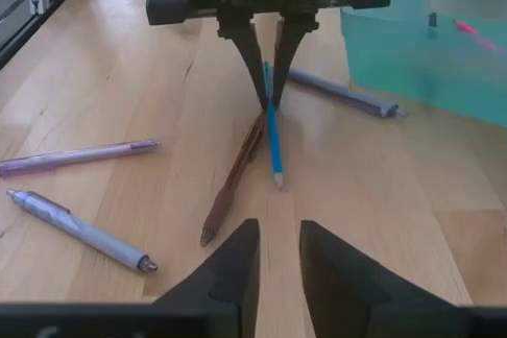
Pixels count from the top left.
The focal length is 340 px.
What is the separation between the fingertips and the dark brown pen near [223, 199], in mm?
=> 136 mm.
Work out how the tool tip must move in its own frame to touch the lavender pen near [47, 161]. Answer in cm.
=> Left by 17.6 cm; down by 2.2 cm; forward by 17.1 cm.
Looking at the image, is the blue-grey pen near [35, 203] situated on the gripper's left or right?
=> Left.
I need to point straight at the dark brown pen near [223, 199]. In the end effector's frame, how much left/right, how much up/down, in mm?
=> Left by 28 mm; down by 38 mm.
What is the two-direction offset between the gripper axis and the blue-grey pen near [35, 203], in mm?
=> Left by 164 mm; down by 41 mm.
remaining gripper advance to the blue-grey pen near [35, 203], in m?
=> 0.127 m.
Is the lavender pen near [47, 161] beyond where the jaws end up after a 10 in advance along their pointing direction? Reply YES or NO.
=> NO.
